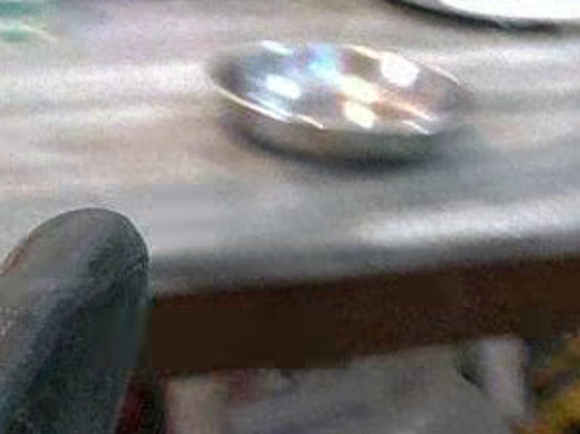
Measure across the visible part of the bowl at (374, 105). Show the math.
Real span ≈ 14.5 cm
Edge pixels: (217, 87), (465, 116)
Apparent span = sqrt((465 - 217)^2 + (116 - 87)^2) = 250 px
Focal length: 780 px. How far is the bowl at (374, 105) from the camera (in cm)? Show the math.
Distance = focal length * real span / apparent span = 780 * 14.5 / 250 = 45.2 cm
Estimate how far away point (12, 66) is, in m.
0.51
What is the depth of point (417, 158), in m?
0.43
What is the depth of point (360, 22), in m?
0.73
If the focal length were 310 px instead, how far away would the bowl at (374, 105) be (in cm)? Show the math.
Distance = focal length * real span / apparent span = 310 * 14.5 / 250 = 18.0 cm
